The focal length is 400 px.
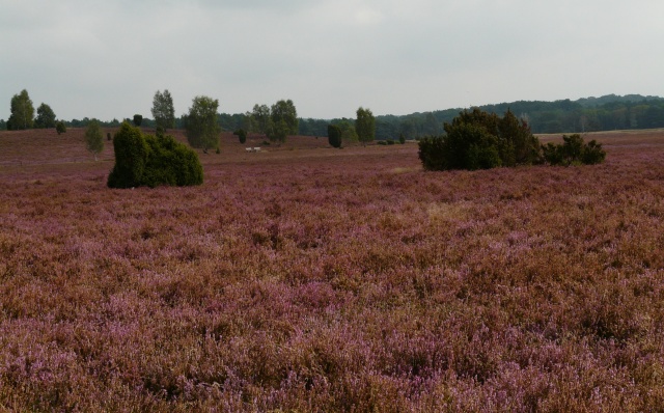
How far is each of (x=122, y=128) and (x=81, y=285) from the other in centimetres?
1732

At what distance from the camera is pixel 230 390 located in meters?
2.89

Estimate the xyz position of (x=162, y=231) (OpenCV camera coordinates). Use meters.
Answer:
(-3.87, 0.58, 9.16)

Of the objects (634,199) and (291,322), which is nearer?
(291,322)

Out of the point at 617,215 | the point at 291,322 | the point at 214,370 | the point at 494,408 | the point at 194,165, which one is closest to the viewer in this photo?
the point at 494,408

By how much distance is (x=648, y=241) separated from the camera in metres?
6.66

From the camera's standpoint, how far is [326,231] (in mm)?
8688

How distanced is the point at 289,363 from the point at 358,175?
20898 mm

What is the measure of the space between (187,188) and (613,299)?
1826cm

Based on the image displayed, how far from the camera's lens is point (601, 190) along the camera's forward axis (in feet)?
43.1

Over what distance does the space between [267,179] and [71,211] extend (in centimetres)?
1335

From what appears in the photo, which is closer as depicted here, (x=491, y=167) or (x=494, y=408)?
(x=494, y=408)

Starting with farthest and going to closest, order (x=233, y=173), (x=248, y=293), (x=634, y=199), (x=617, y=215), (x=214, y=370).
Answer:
1. (x=233, y=173)
2. (x=634, y=199)
3. (x=617, y=215)
4. (x=248, y=293)
5. (x=214, y=370)

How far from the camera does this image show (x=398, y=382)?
9.59 ft

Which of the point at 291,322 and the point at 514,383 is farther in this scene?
the point at 291,322

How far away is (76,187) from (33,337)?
825 inches

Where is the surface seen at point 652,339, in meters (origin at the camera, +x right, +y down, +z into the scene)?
(2.77, 1.16, 3.48)

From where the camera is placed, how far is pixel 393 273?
569cm

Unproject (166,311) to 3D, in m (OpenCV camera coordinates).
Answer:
(-1.85, 1.18, 4.48)

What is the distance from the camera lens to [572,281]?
5.05 meters

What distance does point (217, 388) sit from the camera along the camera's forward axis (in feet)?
9.35

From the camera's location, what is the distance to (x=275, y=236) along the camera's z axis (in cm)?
837

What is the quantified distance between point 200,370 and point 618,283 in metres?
4.80
